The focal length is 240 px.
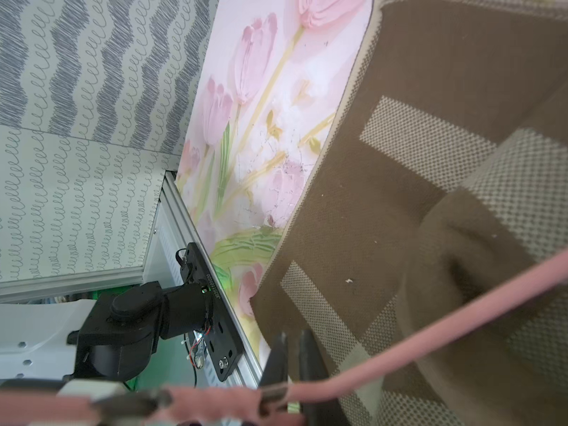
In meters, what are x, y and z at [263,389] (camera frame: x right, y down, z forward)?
(-0.005, 0.044, 0.065)

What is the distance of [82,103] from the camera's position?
40.4cm

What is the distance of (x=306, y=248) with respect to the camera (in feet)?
0.72

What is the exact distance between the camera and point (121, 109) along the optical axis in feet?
1.44

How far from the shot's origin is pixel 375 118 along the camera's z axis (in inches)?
6.70

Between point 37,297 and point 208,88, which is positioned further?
point 37,297

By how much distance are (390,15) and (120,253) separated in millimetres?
697

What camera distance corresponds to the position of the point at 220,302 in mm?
347

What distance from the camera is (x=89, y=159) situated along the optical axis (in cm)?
45.7

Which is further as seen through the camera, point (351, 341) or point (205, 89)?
point (205, 89)

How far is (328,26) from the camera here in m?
0.22

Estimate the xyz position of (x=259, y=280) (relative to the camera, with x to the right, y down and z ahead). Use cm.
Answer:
(-2.9, 7.6, 28.9)

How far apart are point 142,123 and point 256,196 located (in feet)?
1.08

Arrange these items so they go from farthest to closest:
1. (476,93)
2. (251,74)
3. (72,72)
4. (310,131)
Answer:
(72,72) > (251,74) > (310,131) > (476,93)

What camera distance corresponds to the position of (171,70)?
17.55 inches

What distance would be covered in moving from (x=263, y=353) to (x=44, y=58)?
1.612 feet

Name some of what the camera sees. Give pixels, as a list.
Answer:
- hanger [469,317]

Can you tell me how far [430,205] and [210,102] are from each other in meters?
0.37
